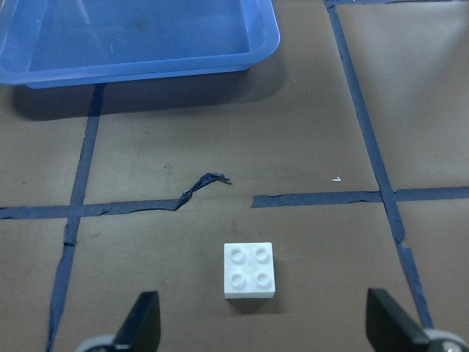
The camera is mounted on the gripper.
Compute the distance between the fingertips and the tray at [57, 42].
=> 33.7 centimetres
